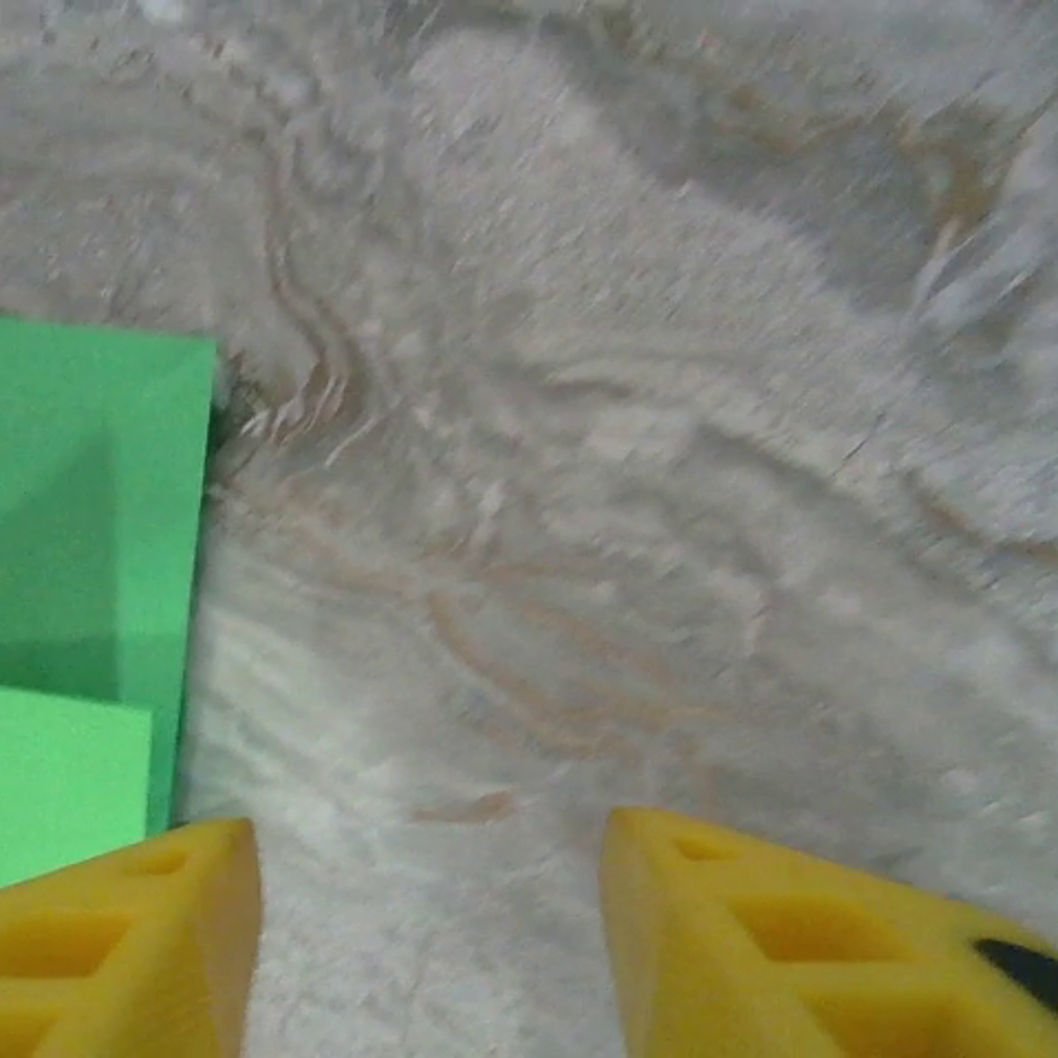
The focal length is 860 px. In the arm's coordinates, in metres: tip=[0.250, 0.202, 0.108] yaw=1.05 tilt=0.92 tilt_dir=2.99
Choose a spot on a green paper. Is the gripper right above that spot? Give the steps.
Green paper: pixel (14, 594)
Going straight down, the gripper lands at: (631, 865)
Gap right in the image ≈ -0.135 m
Gap up in the image ≈ 0.065 m
Image right, in the arm's axes = (cos(yaw), sin(yaw)) = (cos(1.05), sin(1.05)) = (0.498, 0.867)
Image up, in the arm's axes = (-sin(yaw), cos(yaw)) = (-0.867, 0.498)
Move = gap right × image right + gap up × image up = -0.135 × (0.498, 0.867) + 0.065 × (-0.867, 0.498) = (-0.124, -0.085) m
New position = tip + move = (0.250, 0.202) + (-0.124, -0.085) = (0.126, 0.117) m
Distance to move = √((-0.124)² + (-0.085)²) = 0.150 m
Lined up (within 0.02 m)? 0.150 ≥ 0.02, so no
